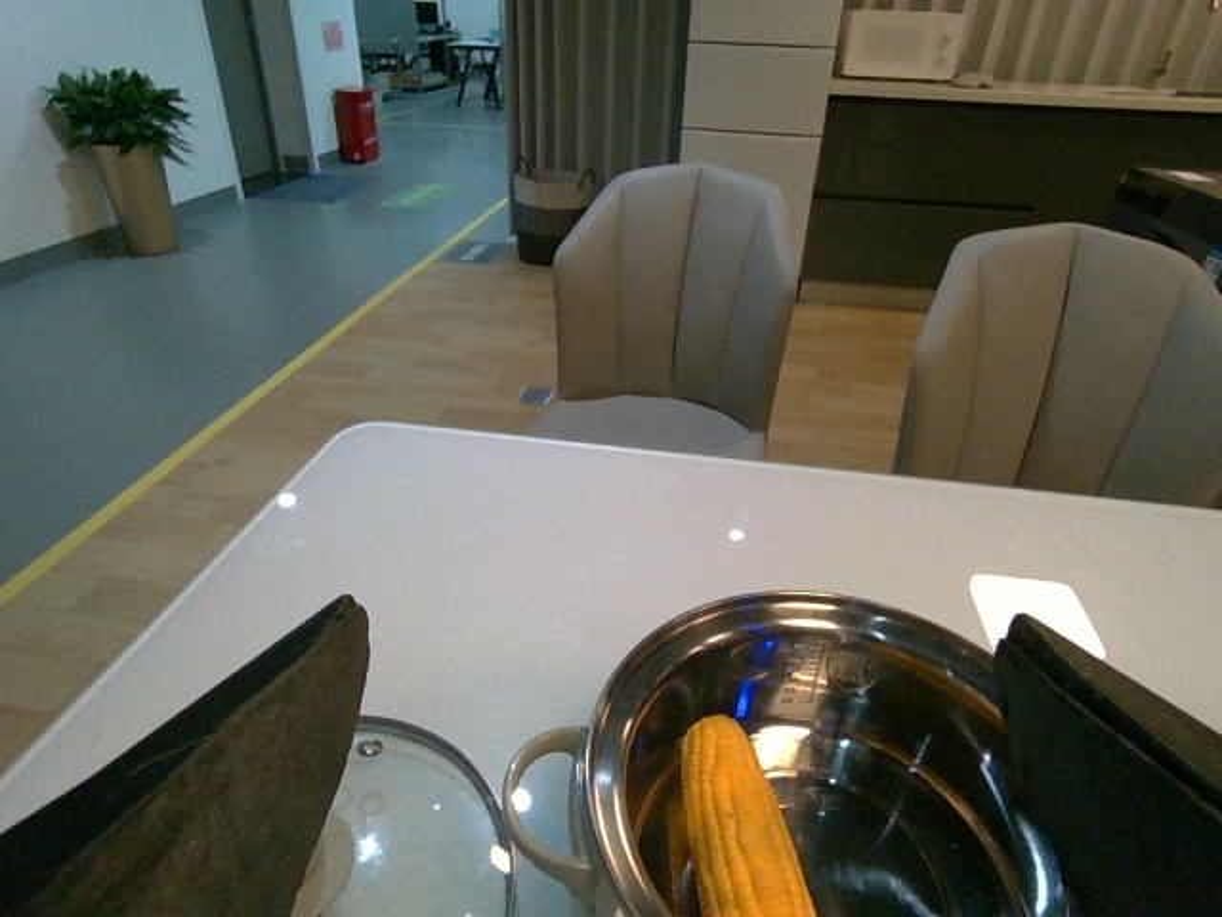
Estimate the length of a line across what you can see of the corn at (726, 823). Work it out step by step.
Real size ~ 4.3 cm
Endpoints: (687, 831), (782, 812)
Size in pixels = sqrt((782 - 687)**2 + (831 - 812)**2) = 97 px
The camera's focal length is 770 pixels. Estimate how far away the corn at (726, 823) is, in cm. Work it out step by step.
Depth = focal length * real size / size in pixels = 770 * 4.3 / 97 = 34.1 cm
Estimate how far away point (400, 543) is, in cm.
70.5
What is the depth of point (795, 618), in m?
0.416
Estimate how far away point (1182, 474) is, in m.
1.085
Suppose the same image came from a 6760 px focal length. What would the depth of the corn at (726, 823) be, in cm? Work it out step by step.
Depth = focal length * real size / size in pixels = 6760 * 4.3 / 97 = 299.7 cm
